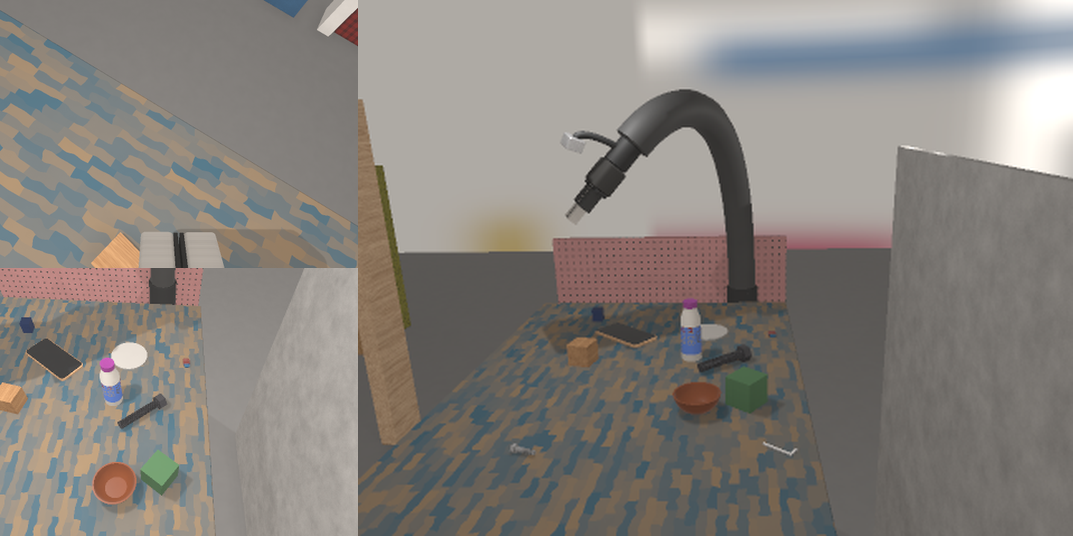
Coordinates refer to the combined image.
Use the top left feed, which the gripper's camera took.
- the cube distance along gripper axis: 19.6 cm.
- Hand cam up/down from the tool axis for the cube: Down.
